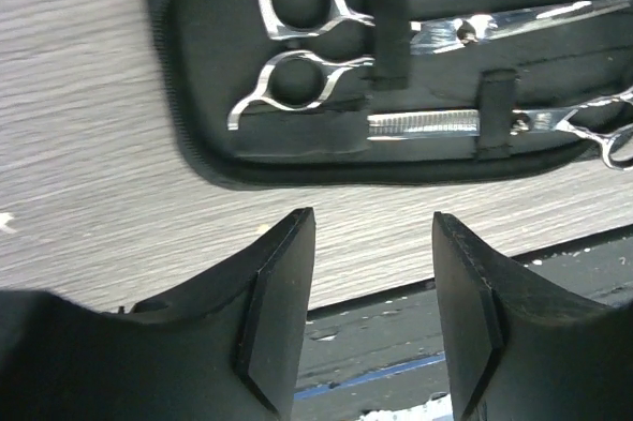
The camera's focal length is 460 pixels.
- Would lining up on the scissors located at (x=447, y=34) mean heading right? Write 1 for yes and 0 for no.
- 1
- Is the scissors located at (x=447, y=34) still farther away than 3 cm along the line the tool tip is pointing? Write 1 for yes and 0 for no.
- 1
